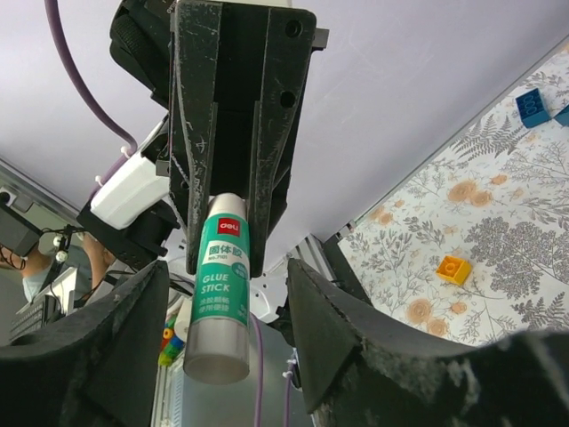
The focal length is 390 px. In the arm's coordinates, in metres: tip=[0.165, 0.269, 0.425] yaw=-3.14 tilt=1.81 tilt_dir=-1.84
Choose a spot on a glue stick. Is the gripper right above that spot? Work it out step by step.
Glue stick: pixel (216, 355)
Spot straight below the gripper: (227, 265)
Error right in the image ≈ 0.000 m
Error up in the image ≈ -0.045 m
Image right, in the arm's axes = (cos(yaw), sin(yaw)) = (cos(-3.14), sin(-3.14)) = (-1.000, -0.002)
Image up, in the arm's axes = (-sin(yaw), cos(yaw)) = (0.002, -1.000)
Move = error right · image right + error up · image up = 0.000 · (-1.000, -0.002) + (-0.045) · (0.002, -1.000) = (0.000, 0.045) m
New position = tip + move = (0.165, 0.269) + (0.000, 0.045) = (0.165, 0.314) m
Distance to move = √(0.000² + 0.045²) = 0.045 m
Lined up (within 0.02 m)? 0.045 ≥ 0.02, so no
